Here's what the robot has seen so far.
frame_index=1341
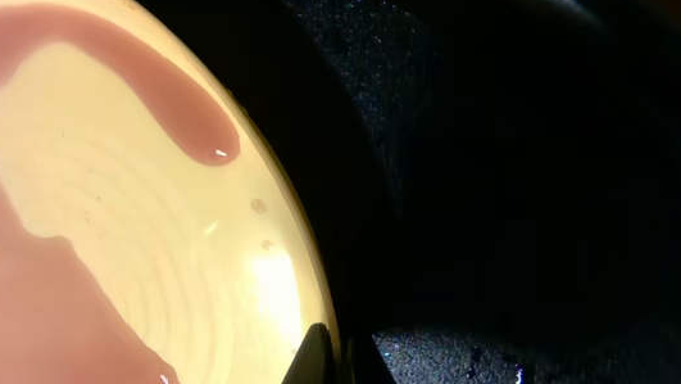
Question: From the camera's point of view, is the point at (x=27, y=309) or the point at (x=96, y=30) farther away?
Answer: The point at (x=27, y=309)

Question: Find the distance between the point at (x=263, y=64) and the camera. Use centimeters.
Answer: 9.0 centimeters

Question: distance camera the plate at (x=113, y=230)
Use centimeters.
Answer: 10.7 centimeters

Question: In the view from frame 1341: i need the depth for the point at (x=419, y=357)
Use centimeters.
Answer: 10.3 centimeters

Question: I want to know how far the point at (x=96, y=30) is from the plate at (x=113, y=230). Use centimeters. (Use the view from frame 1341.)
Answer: 4.9 centimeters

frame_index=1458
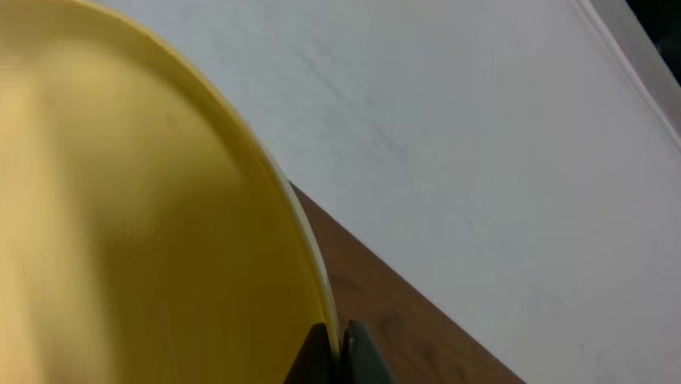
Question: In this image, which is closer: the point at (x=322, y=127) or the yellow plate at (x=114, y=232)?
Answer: The yellow plate at (x=114, y=232)

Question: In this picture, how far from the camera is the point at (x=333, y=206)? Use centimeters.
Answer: 53.8 centimeters

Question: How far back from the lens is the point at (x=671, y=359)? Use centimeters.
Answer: 60.0 centimeters

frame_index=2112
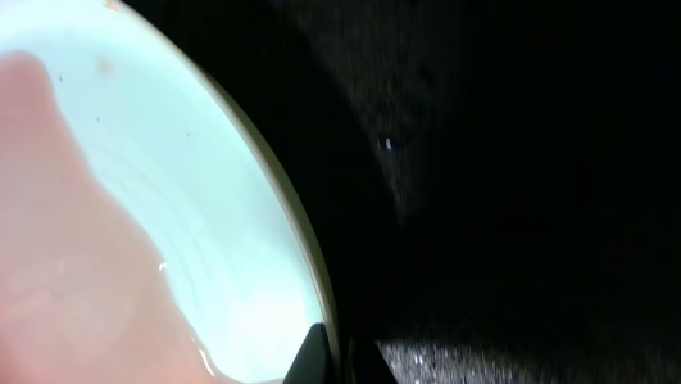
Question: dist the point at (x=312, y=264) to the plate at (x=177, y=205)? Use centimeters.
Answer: 4.2 centimeters

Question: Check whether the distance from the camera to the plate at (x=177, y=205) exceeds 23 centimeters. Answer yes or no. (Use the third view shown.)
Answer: No

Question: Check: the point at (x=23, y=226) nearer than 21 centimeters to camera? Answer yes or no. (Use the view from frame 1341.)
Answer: Yes

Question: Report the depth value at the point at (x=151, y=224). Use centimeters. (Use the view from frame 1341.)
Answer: 10.3 centimeters

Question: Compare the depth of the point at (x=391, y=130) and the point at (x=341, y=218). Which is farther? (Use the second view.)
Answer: The point at (x=341, y=218)

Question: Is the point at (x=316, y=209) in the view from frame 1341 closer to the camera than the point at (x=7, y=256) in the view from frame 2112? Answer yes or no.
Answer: Yes

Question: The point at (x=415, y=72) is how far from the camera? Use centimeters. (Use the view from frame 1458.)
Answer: 40.6 centimeters

